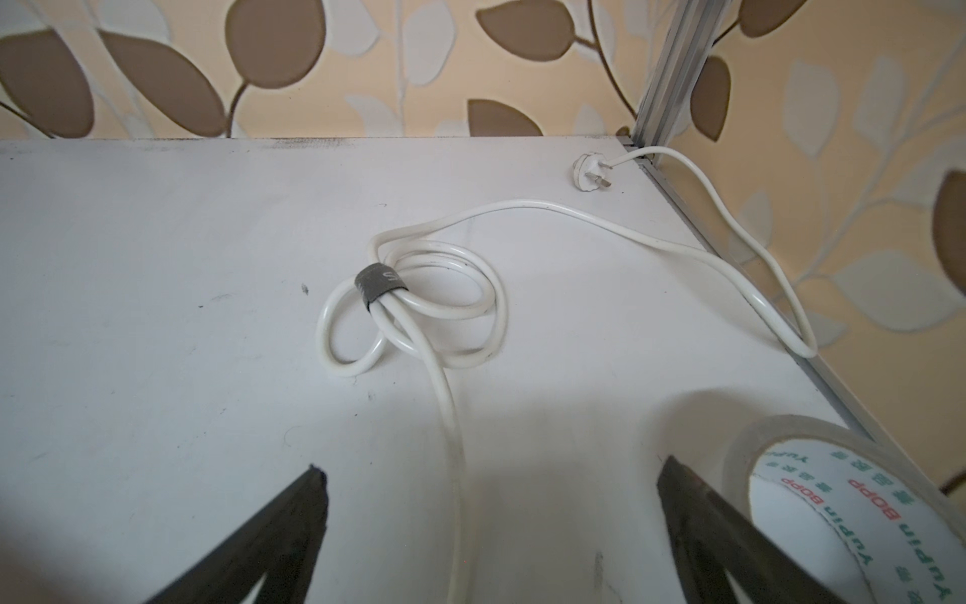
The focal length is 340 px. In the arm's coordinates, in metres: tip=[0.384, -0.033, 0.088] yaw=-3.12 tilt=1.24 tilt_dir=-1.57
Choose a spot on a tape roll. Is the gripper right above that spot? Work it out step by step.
Tape roll: at (890, 517)
Where the gripper would land: (482, 547)
Error right in the image ~ 0.162 m
Error up in the image ~ 0.006 m
Image right, in the arm's axes = (cos(yaw), sin(yaw)) = (cos(-3.12), sin(-3.12)) = (-1.000, -0.022)
Image up, in the arm's axes = (-sin(yaw), cos(yaw)) = (0.022, -1.000)
Move = error right * image right + error up * image up = 0.162 * (-1.000, -0.022) + 0.006 * (0.022, -1.000) = (-0.162, -0.010) m
Target = tip + move = (0.384, -0.033) + (-0.162, -0.010) = (0.222, -0.043) m
Length of the move = sqrt((-0.162)**2 + (-0.010)**2) = 0.162 m
Lined up (within 0.02 m)? 0.162 >= 0.02, so no
